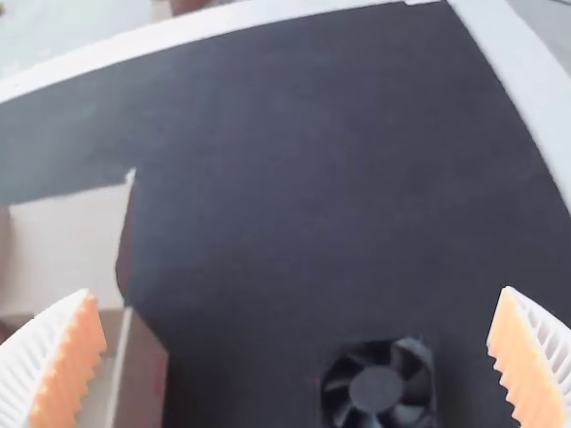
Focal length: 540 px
distance camera pixel (462,405)
(in cm)
About 39.8 centimeters
whats closer to the camera pixel (81,94) or pixel (249,376)
Pixel (249,376)
Quick one: pixel (466,218) or pixel (131,116), which is farther out from the camera?
Pixel (131,116)
